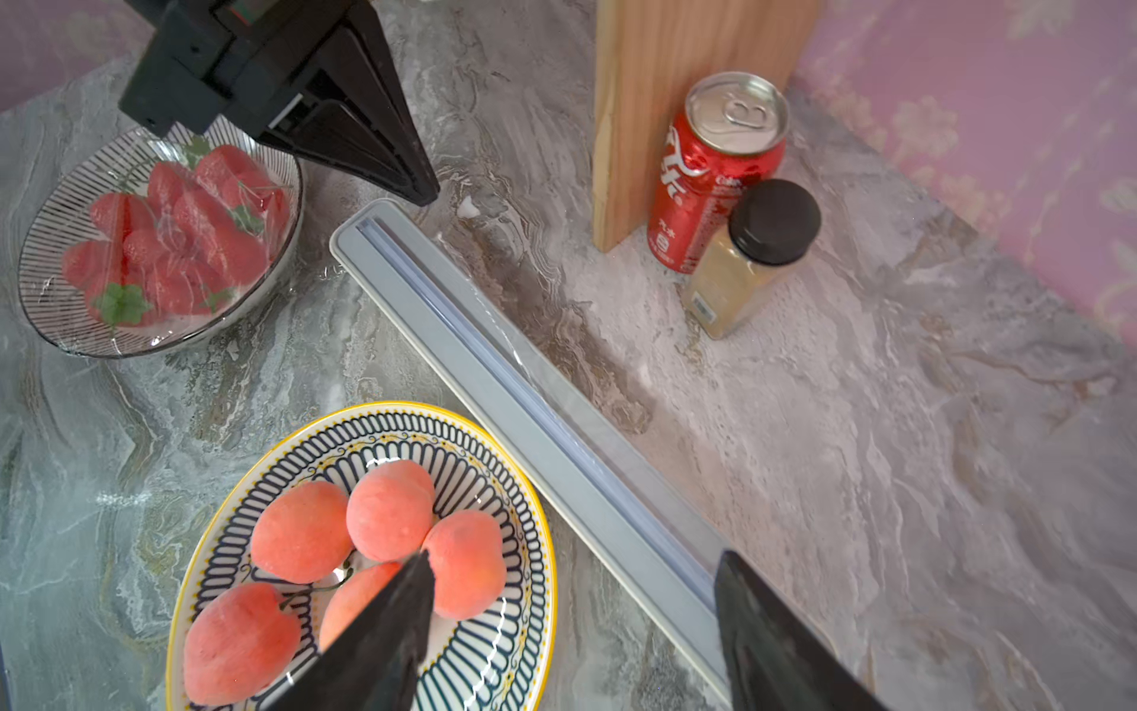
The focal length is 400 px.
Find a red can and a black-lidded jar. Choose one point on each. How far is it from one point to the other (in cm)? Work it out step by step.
Red can: pixel (724, 149), depth ≈ 20.6 cm
Black-lidded jar: pixel (764, 240), depth ≈ 19.8 cm
Gap in the image plane ≈ 4.9 cm
Depth gap = 20.6 - 19.8 = 0.8 cm
Straight-line distance = √(gap in the image plane² + depth gap²) = √(4.9² + 0.8²) = 5.0 cm
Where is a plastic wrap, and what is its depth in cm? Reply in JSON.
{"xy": [160, 235], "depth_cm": 28.3}
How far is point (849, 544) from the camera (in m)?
0.25
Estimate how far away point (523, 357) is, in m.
0.23
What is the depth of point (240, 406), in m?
0.29
